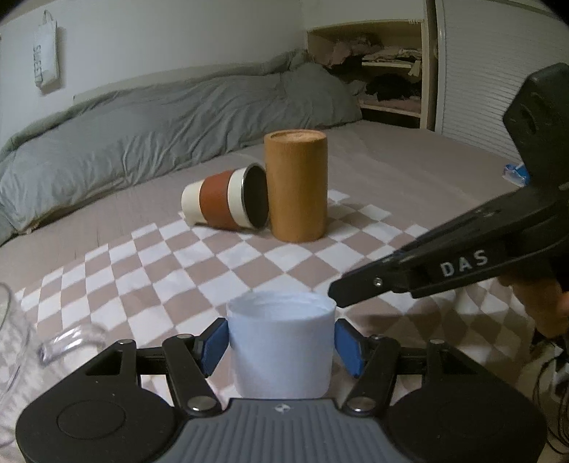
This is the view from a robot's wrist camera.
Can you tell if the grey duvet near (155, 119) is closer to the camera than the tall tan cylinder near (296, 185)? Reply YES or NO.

NO.

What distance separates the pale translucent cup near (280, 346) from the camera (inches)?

Roughly 4.5 inches.

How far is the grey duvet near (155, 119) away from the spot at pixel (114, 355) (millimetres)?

It's about 1028 millimetres.

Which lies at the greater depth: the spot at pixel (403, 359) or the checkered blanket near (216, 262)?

The more distant is the checkered blanket near (216, 262).

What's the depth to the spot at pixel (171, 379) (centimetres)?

Roughly 6.6 centimetres.

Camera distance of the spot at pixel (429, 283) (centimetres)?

It's 11.8 centimetres away.

